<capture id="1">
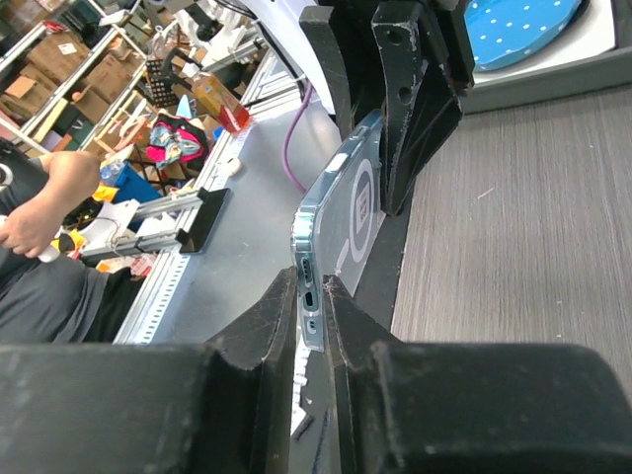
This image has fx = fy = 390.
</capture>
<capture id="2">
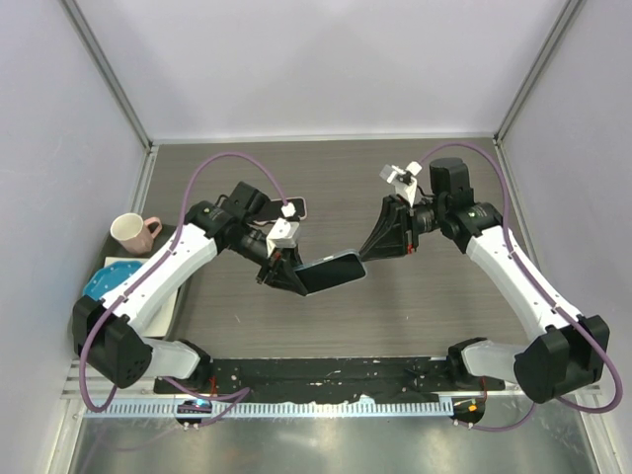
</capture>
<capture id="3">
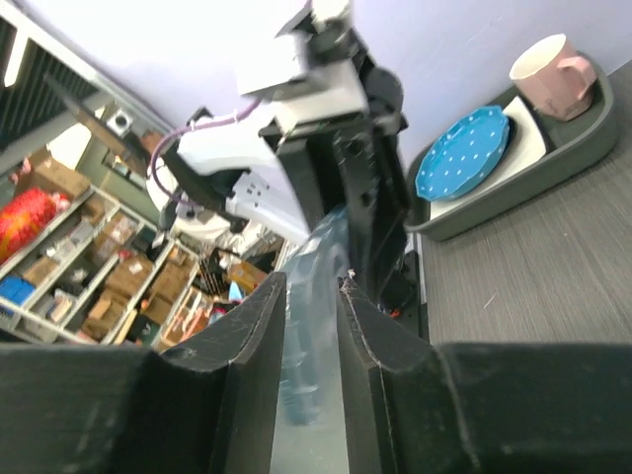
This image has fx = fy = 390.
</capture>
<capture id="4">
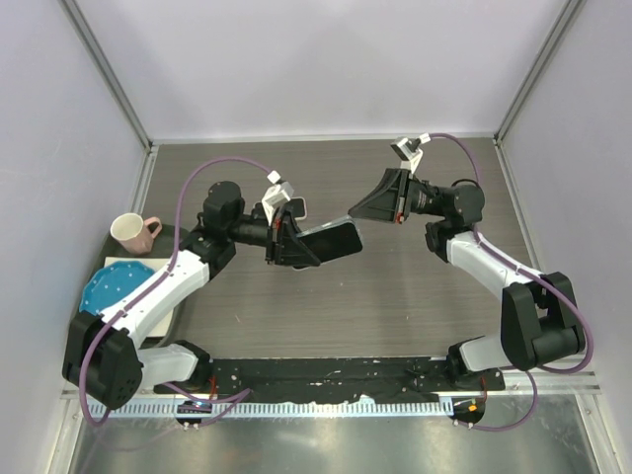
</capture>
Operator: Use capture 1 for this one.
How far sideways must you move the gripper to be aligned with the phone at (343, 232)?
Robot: I'd say 1.4 cm to the right.
